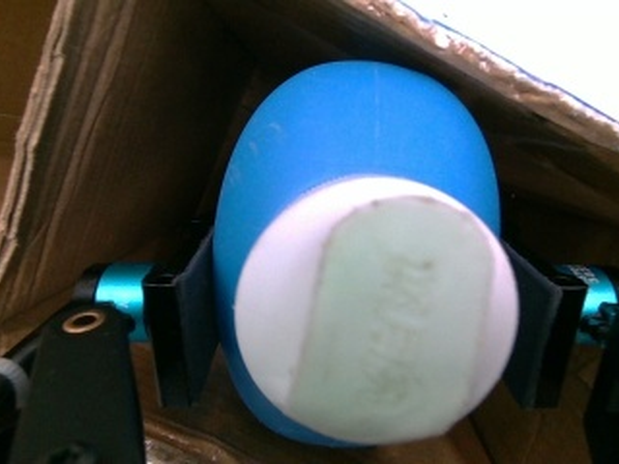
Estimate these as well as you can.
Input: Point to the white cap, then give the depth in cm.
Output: column 376, row 310, 6 cm
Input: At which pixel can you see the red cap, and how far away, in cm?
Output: Not in view
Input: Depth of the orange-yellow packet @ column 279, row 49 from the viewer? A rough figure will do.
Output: Not in this picture
